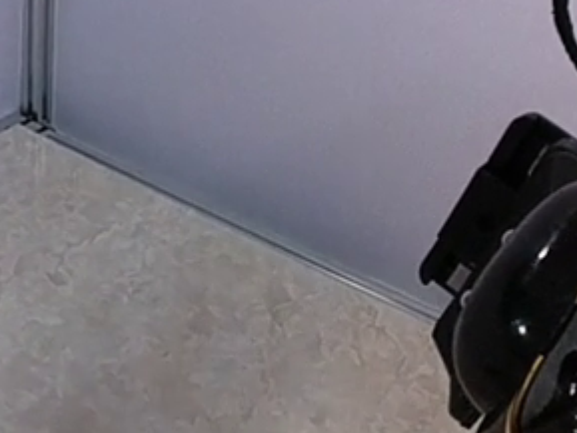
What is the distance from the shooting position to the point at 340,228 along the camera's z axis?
76.9 centimetres

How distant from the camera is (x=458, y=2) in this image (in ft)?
1.97

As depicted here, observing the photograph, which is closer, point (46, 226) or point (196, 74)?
point (46, 226)

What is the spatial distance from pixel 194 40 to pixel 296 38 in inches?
4.85

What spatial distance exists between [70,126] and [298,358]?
47.8 centimetres

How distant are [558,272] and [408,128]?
586 mm

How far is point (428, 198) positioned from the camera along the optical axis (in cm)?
70.4

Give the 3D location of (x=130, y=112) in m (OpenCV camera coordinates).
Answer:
(-0.190, -0.125, 0.831)

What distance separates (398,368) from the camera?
24.06 inches

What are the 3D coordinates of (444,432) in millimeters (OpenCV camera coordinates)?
(131, 178, 560)

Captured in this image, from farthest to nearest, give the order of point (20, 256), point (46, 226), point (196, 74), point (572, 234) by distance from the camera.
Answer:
1. point (196, 74)
2. point (46, 226)
3. point (20, 256)
4. point (572, 234)

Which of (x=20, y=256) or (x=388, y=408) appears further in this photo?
(x=20, y=256)

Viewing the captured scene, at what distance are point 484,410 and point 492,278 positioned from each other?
0.02 metres

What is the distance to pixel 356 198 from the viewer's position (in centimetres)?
74.2

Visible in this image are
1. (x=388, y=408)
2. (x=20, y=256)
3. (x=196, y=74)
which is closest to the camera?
(x=388, y=408)

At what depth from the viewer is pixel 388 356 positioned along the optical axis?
2.043 ft

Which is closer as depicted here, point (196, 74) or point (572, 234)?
point (572, 234)

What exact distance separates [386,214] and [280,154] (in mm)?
131

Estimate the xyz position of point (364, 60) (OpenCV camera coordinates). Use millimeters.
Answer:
(74, -149, 668)

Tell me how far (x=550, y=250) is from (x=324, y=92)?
0.61 m

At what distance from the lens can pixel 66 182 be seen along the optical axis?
2.443ft

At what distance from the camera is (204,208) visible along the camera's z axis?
83.6 centimetres

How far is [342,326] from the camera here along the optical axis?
643 mm
